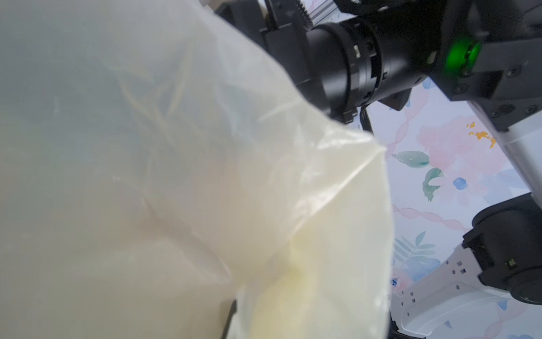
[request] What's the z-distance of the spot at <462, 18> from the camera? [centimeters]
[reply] 15.0 centimeters
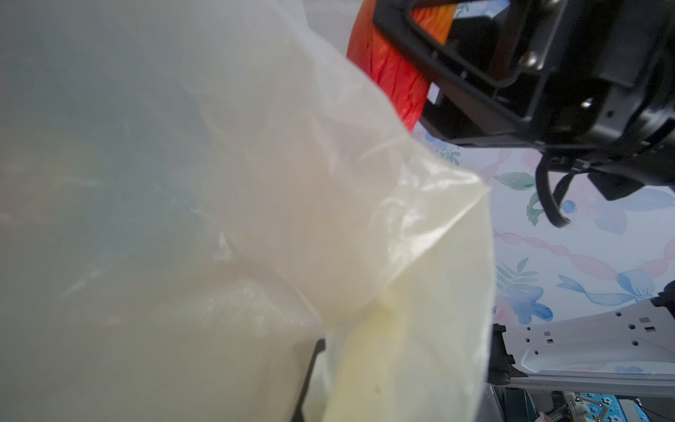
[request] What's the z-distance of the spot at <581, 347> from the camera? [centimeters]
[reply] 33.2 centimeters
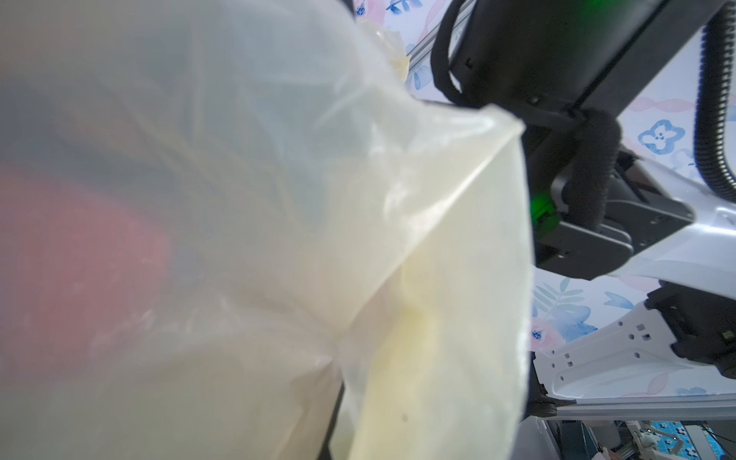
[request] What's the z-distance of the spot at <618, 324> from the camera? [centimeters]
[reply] 30.8 centimeters
